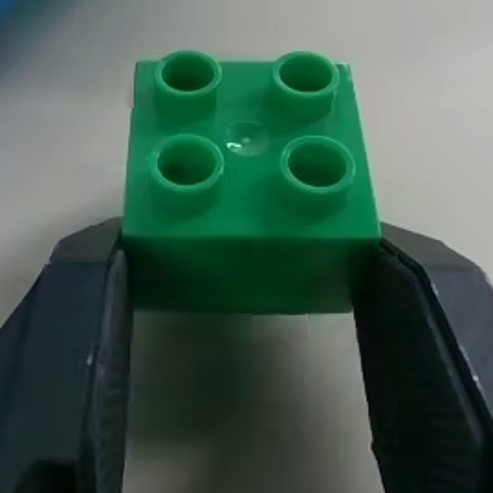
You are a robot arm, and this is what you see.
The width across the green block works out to 1.2 in.
